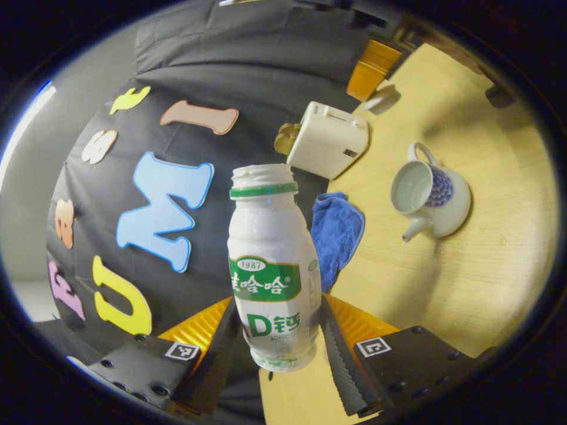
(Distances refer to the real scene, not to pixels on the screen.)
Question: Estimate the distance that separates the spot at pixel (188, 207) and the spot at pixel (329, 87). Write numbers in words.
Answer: Seven hundred seventy-two millimetres.

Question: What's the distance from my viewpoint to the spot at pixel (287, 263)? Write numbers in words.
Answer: Ninety-two millimetres.

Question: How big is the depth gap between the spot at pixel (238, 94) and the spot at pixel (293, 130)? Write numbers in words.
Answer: One hundred eighty millimetres.

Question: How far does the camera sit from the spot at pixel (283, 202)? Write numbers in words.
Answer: Ninety-eight millimetres.

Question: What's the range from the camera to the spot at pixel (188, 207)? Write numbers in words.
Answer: Five hundred thirty-nine millimetres.

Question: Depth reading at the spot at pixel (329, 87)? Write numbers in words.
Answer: Six hundred nineteen millimetres.

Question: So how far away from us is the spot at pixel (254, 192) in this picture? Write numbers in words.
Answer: Ninety-three millimetres.

